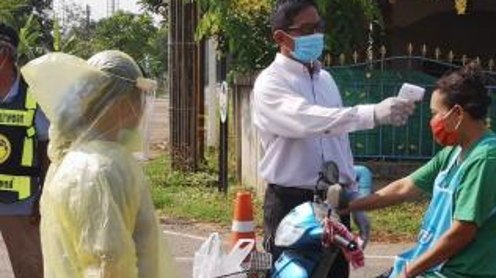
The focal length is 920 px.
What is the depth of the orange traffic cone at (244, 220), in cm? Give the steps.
Opposite edges: (243, 190), (243, 239)
Physical size ≈ 31.1 cm
Size in pixels = 239 - 190 = 49 px
Distance from the camera = focal length × physical size / size in pixels = 920 × 31.1 / 49 = 583.9 cm
